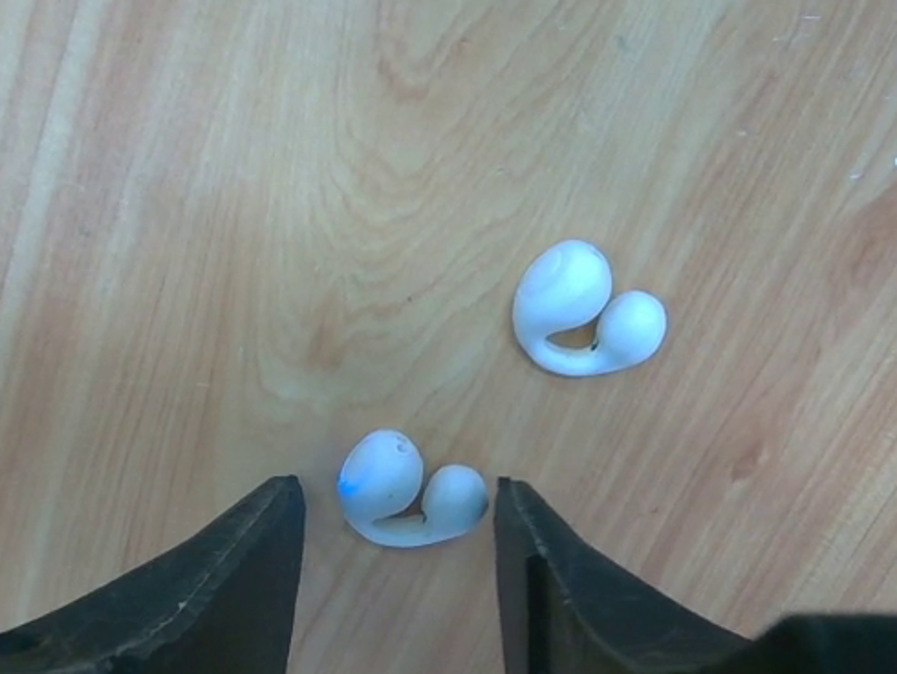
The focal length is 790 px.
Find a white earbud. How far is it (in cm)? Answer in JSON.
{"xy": [568, 281], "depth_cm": 13.3}
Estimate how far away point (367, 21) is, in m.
0.128
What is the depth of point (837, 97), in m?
0.142
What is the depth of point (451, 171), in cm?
13.7
